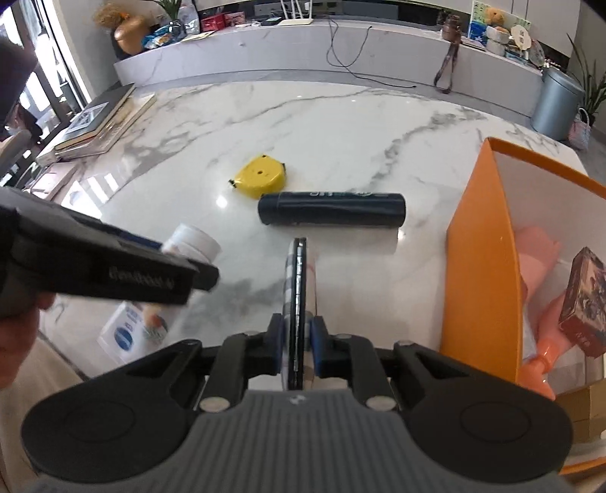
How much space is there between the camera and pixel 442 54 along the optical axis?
1066 millimetres

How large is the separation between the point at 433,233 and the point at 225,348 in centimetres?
23.2

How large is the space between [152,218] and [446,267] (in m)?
0.321

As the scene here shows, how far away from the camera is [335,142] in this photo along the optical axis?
0.345m

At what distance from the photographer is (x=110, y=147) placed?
0.429 metres

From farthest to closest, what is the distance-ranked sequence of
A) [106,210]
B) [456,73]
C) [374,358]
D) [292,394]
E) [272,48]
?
1. [272,48]
2. [456,73]
3. [106,210]
4. [374,358]
5. [292,394]

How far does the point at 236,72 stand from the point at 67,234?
6.318ft

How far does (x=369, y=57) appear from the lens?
1.240 metres

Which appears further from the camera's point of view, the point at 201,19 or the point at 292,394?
the point at 201,19

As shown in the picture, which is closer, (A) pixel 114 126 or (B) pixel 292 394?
(B) pixel 292 394

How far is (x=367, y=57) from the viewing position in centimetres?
125.0

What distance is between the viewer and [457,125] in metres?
0.358

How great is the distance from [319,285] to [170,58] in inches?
84.60

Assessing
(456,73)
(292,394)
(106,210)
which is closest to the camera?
(292,394)

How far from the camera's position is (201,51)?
1450 millimetres

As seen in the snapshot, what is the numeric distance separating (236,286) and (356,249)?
0.366 feet

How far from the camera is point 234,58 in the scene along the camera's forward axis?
1.460m

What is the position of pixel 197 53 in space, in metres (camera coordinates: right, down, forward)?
(-0.686, -1.354, 1.466)

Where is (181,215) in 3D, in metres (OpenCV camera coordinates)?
(-0.133, -0.045, 0.300)

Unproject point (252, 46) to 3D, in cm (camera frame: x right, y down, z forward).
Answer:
(-28.6, -126.4, 136.9)

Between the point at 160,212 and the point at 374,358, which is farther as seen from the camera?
the point at 160,212

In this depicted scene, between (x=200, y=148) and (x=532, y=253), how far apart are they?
415 millimetres

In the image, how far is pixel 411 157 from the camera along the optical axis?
1.045ft
